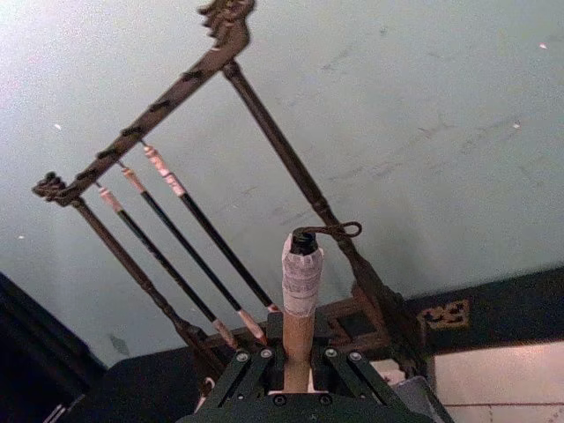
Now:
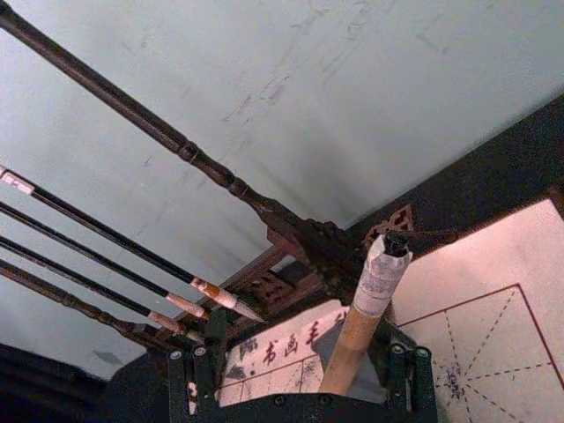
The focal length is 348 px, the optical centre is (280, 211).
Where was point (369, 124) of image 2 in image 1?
[453, 221]
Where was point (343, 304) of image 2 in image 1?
[400, 368]
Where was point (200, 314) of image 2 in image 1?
[259, 335]
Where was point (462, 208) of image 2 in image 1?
[520, 319]
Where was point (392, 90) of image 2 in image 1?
[483, 201]
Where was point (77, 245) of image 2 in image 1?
[188, 244]
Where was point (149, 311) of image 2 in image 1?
[215, 318]
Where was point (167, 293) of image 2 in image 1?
[240, 308]
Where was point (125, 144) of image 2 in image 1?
[237, 171]
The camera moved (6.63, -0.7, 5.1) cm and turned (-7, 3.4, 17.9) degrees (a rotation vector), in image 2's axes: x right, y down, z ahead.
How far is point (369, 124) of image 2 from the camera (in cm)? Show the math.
Same point in image 1: (453, 221)
Lens distortion: small
With the camera's turn undone = (453, 221) rotated by (7, -3.4, -17.9) degrees = (419, 129)
Parallax in x = 419 - 369 = 50 px
Pixels from centre = 419 - 280 = 139 px
Depth = (focal length * move right - pixels from centre * move ahead) / parallax = (348 * 6.63 - 139 * 5.1) / 50 = (2307.24 - 708.9) / 50 = 1598.34 / 50 = 32.0 cm
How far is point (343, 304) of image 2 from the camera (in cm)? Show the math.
Same point in image 1: (400, 368)
Lens distortion: small
With the camera's turn undone = (400, 368) rotated by (7, -3.4, -17.9) degrees = (407, 279)
Parallax in x = 407 - 343 = 64 px
Pixels from centre = 407 - 280 = 127 px
Depth = (focal length * move right - pixels from centre * move ahead) / parallax = (348 * 6.63 - 127 * 5.1) / 64 = (2307.24 - 647.7) / 64 = 1659.54 / 64 = 25.9 cm
